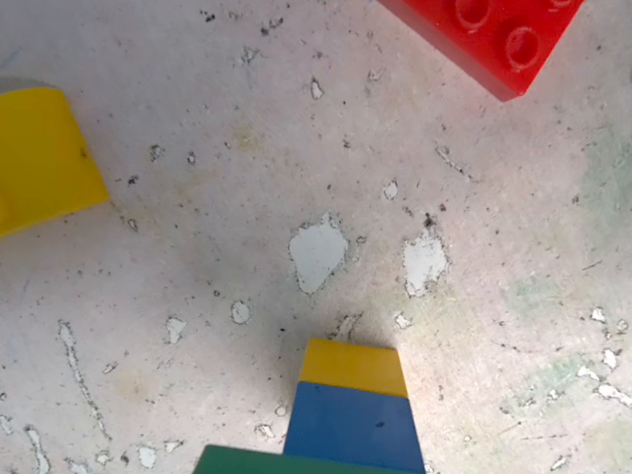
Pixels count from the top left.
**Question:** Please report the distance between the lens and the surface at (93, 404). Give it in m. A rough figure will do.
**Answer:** 0.19 m

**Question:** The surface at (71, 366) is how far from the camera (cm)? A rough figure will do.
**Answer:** 19 cm

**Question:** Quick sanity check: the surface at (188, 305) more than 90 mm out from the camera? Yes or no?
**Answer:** yes

